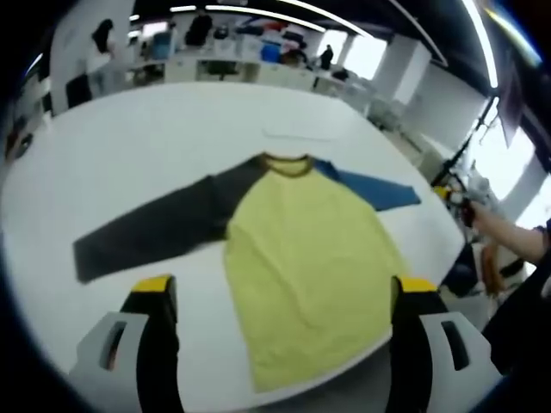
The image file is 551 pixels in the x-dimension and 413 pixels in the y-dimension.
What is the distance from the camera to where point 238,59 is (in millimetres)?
1689

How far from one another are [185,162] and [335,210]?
1.116 feet

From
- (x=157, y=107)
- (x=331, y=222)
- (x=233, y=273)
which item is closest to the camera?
(x=233, y=273)

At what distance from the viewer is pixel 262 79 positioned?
193.6 centimetres

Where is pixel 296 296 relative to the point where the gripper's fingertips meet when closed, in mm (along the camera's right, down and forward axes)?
(23, 87, 116)

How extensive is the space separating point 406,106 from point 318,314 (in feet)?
16.276

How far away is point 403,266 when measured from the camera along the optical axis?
1.064 feet

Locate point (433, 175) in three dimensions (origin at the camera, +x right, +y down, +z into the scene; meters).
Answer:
(1.850, -0.317, 1.665)

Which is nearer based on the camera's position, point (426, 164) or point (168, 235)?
point (168, 235)

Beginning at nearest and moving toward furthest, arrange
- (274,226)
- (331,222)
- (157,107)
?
1. (274,226)
2. (331,222)
3. (157,107)

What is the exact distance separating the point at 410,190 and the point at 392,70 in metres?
4.394

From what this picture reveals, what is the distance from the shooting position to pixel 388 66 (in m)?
2.943

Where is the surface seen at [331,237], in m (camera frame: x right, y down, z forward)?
(0.090, 0.066, 0.322)

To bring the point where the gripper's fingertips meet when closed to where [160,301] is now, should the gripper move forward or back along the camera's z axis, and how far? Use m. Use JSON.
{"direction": "back", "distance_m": 0.060}

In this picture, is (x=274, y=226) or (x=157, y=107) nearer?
(x=274, y=226)

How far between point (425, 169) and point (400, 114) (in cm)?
210.8

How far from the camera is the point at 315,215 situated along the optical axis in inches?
13.68

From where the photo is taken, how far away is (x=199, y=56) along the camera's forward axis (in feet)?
4.684

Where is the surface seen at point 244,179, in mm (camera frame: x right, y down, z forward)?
(-78, -46, 365)

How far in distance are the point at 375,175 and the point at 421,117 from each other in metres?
4.745

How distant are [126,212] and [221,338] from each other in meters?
0.264

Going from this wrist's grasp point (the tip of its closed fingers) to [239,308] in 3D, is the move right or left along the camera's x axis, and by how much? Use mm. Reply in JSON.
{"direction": "left", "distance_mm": 55}

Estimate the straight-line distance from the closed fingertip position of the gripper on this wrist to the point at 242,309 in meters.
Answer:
0.139

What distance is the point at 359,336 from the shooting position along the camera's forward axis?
21.3 centimetres

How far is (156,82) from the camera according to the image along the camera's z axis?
1878 mm

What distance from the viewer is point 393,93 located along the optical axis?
305.8 centimetres

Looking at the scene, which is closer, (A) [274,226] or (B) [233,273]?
(B) [233,273]
